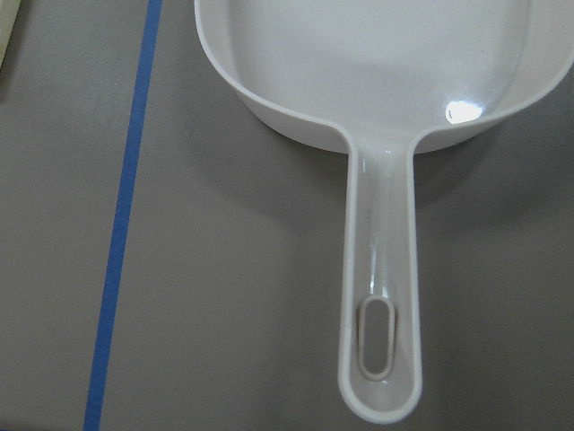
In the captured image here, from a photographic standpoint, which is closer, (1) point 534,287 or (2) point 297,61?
(1) point 534,287

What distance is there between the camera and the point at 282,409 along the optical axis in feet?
0.794

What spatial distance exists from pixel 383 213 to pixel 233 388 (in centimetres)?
13.5

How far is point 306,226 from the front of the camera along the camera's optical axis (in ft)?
0.855

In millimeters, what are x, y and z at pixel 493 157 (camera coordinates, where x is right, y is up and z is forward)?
(128, 38, 260)

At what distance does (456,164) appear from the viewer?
26.1 centimetres

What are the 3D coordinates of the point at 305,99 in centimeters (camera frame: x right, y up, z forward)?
(1.2, 7.7, 27.1)

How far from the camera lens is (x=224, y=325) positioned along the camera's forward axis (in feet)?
0.831

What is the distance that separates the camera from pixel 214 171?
271 mm

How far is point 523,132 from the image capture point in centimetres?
26.1

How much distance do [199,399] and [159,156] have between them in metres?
0.154

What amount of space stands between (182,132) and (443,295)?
195mm

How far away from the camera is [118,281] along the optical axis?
26.2 cm

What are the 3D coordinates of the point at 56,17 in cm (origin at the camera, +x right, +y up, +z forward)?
(-16.7, 14.5, 30.0)

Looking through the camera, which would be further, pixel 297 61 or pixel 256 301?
pixel 297 61

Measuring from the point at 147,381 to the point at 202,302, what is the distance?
0.184 feet

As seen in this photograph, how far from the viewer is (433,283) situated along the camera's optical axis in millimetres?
249

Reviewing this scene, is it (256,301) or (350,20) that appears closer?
(256,301)

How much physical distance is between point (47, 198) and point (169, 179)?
0.270 ft

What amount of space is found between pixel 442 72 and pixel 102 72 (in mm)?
229

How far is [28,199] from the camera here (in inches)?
10.80
